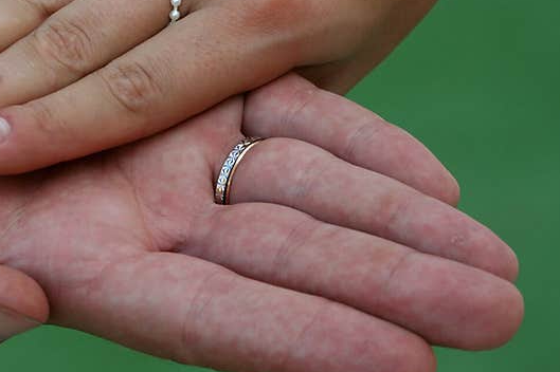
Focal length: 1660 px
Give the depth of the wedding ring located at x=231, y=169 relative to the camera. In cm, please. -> I'd estimate 41.6 centimeters.
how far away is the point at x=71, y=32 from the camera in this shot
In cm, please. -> Roughly 43.4 centimeters from the viewpoint.
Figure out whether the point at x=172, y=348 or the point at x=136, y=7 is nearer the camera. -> Going with the point at x=172, y=348.
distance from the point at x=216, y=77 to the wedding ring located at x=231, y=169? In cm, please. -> 2.6 centimeters
